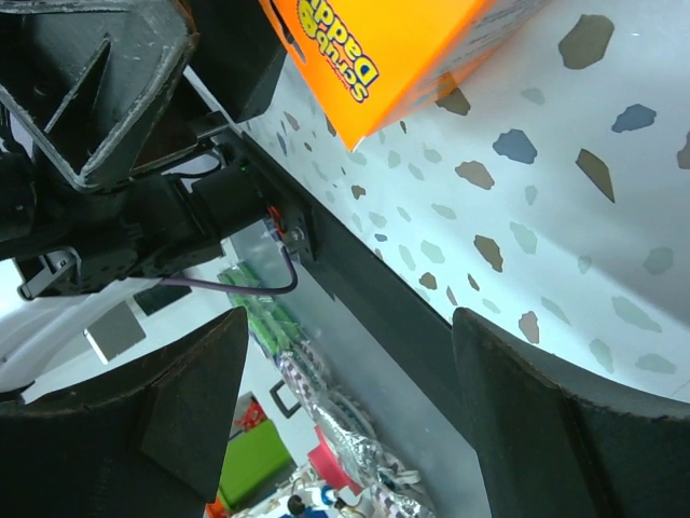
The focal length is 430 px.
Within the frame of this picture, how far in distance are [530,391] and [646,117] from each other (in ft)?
0.26

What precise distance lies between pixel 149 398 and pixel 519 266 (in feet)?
0.50

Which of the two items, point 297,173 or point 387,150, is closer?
point 387,150

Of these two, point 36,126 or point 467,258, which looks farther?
point 467,258

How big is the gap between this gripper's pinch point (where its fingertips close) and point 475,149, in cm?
8.2

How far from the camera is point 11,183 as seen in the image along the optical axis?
0.22 meters

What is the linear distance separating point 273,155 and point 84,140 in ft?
0.75

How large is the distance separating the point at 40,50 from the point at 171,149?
0.06m

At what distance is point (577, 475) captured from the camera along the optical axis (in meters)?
0.07

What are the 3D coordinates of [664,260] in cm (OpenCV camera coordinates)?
(9.3, -0.2, 12.5)

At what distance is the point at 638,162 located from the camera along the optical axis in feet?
0.38

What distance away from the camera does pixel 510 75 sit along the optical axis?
0.14m

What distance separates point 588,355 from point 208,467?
0.491 ft

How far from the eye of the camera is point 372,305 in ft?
1.15

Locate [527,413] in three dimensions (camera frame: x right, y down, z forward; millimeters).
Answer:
(36, 30, 86)

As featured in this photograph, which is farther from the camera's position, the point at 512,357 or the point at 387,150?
the point at 387,150

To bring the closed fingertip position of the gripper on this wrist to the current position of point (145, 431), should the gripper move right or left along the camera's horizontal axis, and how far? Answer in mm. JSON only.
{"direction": "left", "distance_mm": 36}

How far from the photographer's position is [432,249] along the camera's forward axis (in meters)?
0.23

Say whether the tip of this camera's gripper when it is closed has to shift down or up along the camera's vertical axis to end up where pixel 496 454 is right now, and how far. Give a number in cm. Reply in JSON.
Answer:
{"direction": "down", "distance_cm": 2.9}

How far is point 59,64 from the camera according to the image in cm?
15.2

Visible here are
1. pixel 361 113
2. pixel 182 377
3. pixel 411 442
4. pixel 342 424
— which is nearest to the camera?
pixel 182 377

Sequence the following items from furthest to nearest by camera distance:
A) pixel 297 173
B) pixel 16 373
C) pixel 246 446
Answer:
pixel 246 446, pixel 16 373, pixel 297 173

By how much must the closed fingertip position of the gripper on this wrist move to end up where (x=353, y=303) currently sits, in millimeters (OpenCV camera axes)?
(1, 17, 239)

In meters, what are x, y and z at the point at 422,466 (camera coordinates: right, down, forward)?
(0.079, 0.231, 0.486)

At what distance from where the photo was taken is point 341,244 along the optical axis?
344 mm

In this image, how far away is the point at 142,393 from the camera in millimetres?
76

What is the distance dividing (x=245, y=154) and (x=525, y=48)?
333 mm
